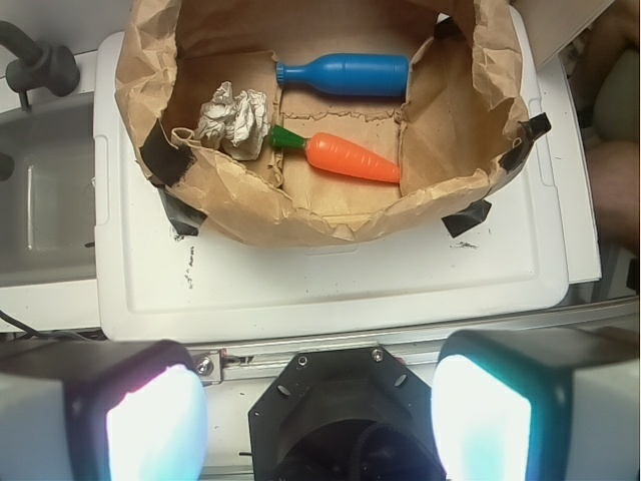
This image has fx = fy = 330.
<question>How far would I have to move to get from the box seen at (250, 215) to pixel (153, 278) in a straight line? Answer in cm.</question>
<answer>16.3 cm</answer>
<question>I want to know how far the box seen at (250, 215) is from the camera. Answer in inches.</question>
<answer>6.5 in</answer>
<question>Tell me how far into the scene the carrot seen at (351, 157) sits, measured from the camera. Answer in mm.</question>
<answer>265 mm</answer>
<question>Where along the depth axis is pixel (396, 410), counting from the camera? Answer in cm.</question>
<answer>22.6 cm</answer>
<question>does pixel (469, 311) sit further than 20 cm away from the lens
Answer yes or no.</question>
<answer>yes</answer>
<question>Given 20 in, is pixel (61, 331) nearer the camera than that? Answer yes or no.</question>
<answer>yes</answer>
